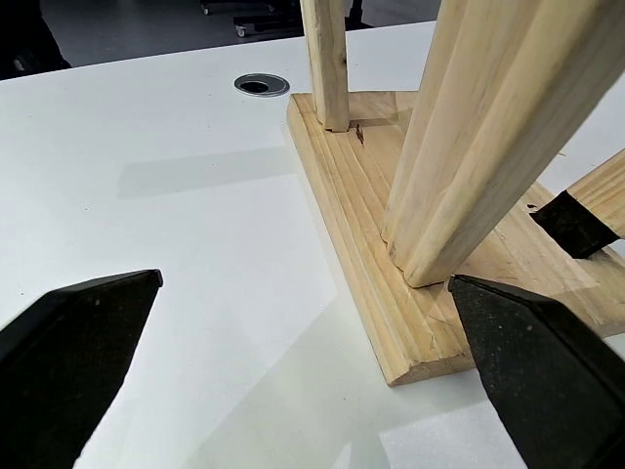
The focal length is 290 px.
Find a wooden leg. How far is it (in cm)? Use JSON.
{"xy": [324, 20], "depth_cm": 15.9}
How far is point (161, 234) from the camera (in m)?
0.18
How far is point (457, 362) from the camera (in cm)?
12.1
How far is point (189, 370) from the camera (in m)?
0.13
